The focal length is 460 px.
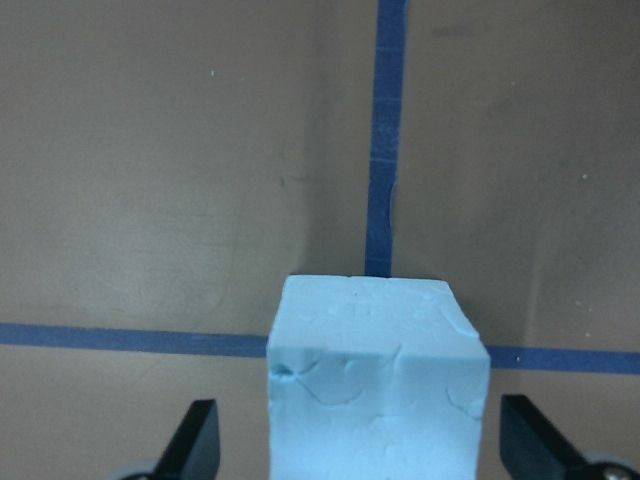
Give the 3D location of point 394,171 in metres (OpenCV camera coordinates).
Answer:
(0.025, -0.024, 0.167)

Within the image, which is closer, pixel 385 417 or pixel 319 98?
pixel 385 417

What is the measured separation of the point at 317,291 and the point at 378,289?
22 millimetres

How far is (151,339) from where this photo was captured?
0.191 m

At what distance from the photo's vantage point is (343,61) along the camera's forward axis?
0.517 feet

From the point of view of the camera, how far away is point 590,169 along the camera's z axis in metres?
0.164

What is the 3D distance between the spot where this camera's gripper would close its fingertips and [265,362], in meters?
0.048

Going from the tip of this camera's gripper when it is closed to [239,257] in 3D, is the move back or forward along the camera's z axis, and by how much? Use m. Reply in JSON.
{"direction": "forward", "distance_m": 0.019}

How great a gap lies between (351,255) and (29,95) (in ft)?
0.428

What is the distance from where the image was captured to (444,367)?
0.401 feet

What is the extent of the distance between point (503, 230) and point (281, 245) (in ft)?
0.273

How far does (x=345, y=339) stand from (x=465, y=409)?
37 mm

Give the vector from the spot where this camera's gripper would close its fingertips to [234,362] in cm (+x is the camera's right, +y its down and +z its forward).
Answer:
(-4.9, -0.8, 3.2)

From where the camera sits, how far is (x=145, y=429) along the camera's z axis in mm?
203

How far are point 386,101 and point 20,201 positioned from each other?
14.3 centimetres

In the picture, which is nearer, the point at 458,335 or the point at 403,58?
the point at 458,335

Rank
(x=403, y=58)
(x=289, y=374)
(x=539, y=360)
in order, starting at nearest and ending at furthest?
(x=289, y=374) < (x=403, y=58) < (x=539, y=360)

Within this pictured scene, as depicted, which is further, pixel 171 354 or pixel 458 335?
pixel 171 354

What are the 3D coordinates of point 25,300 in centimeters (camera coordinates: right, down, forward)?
(-12.3, 2.6, 18.8)

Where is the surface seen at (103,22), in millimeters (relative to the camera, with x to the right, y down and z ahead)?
(-76, -73, 157)

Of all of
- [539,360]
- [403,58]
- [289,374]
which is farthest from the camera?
[539,360]

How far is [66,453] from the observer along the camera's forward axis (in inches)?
8.23

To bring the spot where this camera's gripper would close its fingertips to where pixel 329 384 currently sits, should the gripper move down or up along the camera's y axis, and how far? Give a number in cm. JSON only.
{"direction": "up", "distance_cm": 2.0}

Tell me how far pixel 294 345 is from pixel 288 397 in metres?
0.015

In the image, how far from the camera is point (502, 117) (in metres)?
0.160

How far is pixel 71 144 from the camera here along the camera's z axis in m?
0.170

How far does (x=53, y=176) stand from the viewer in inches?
6.82
